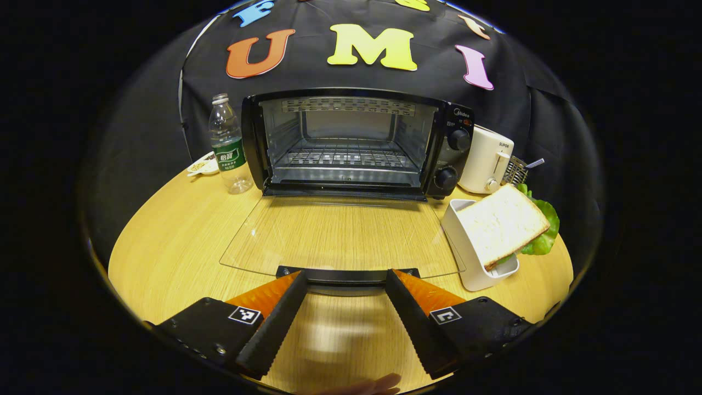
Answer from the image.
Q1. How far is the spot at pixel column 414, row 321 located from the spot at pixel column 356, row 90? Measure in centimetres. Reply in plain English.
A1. I'd say 24.5cm.

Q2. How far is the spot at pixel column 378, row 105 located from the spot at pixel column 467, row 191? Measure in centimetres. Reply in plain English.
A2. I'd say 25.6cm.

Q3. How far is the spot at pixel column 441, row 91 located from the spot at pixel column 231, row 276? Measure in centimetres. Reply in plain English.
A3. I'd say 80.3cm.

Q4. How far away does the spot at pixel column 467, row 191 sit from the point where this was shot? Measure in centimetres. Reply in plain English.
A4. About 30.0cm from the camera.

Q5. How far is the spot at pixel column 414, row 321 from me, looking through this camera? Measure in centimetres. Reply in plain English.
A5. Close to 7.2cm.

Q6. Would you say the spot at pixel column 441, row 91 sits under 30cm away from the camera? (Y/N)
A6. N

